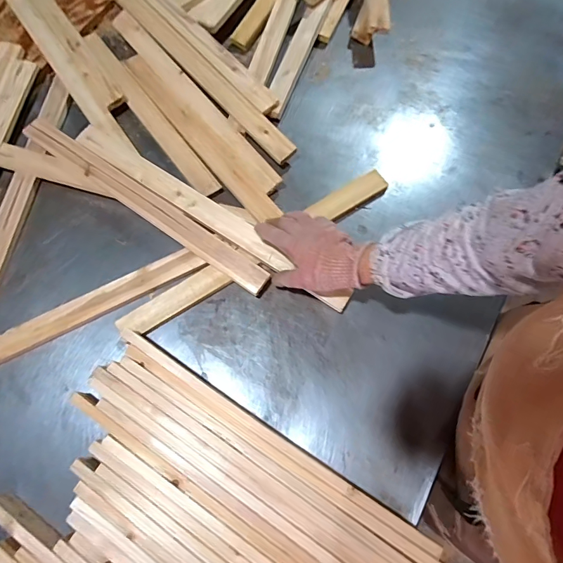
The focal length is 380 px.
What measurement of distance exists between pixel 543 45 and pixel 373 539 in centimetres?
93.6

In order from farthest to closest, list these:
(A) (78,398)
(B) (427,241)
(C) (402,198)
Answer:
(C) (402,198) > (A) (78,398) > (B) (427,241)

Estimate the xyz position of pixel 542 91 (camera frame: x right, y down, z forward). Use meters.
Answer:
(0.495, -0.360, 0.729)

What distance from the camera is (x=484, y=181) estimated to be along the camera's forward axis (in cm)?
66.3

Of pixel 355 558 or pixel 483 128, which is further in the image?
pixel 483 128

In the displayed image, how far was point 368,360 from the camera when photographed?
57.1cm

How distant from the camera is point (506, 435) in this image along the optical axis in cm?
21.4

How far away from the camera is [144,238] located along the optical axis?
24.94 inches

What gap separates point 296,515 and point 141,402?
0.806ft

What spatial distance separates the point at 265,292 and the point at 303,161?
9.95 inches

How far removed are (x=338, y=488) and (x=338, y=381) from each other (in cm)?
13.9

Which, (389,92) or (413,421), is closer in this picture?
(413,421)

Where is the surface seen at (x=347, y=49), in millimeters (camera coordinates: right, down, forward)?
(132, -465, 769)

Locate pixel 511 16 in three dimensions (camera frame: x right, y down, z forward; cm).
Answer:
(48.1, -55.4, 80.5)

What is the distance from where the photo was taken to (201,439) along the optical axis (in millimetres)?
503

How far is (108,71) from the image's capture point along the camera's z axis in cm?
70.6

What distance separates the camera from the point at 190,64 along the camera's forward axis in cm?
71.4

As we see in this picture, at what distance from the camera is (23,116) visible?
2.341 feet

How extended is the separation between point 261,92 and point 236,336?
1.418 ft

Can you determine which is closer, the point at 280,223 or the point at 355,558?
the point at 355,558

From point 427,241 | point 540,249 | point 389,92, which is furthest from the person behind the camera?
point 389,92

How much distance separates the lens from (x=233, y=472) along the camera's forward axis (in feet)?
1.608

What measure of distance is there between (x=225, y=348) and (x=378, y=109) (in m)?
0.527
